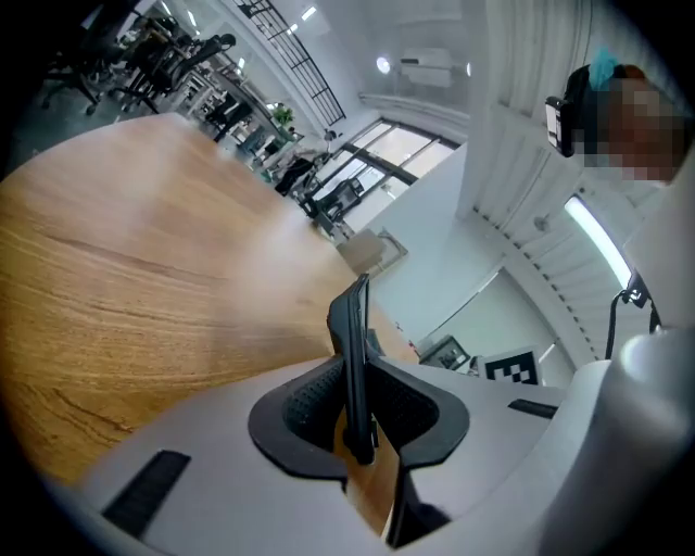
**Question:** Estimate how far from the lens point (497, 329) is. I need it in feet.
**Answer:** Around 7.0 ft.

**Question:** How far off is point (369, 175) from whoever took this picture (feet)?
**Answer:** Around 13.1 ft.

**Question:** How far away from the viewer does point (465, 262) sit (feet)?
**Answer:** Around 8.1 ft.

**Question:** Could you tell me how far apart point (492, 191) and point (488, 321) really are (feet)?
**Answer:** Around 6.7 ft.

**Question:** Which of these two is further from the camera: point (488, 321), point (492, 191)?
**Answer:** Point (488, 321).

**Question:** Quick check: how far is point (497, 329) from point (465, 262) (feet)?
**Answer:** Around 4.2 ft.

**Question:** Estimate depth: point (379, 202). I need it in feet.
**Answer:** Around 12.1 ft.

**Question:** Compute the depth of point (455, 267) in camera coordinates. I need it in feet.
**Answer:** Around 8.2 ft.

